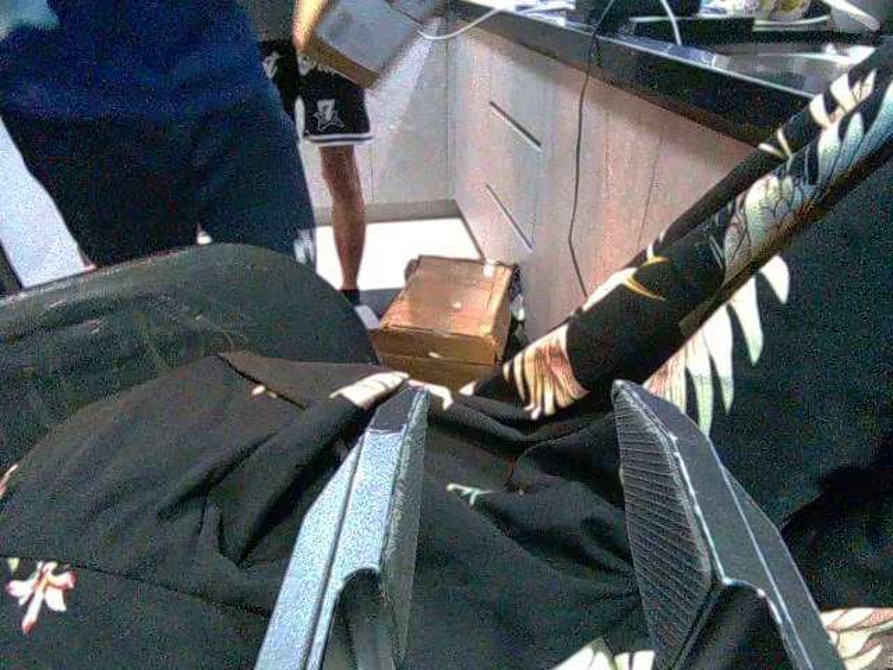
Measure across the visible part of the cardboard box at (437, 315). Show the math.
Actual size ≈ 24.5 cm
Endpoints: (393, 304), (507, 333)
Apparent size = √((507 − 393)² + (333 − 304)²) = 118 px
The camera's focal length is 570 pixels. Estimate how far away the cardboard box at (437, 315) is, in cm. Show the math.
Distance = focal length × actual size / apparent size = 570 × 24.5 / 118 = 118.3 cm
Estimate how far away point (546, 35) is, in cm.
101.9
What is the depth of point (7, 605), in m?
0.181
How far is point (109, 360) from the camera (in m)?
0.375
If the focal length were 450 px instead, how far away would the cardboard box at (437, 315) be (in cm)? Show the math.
Distance = focal length × actual size / apparent size = 450 × 24.5 / 118 = 93.4 cm
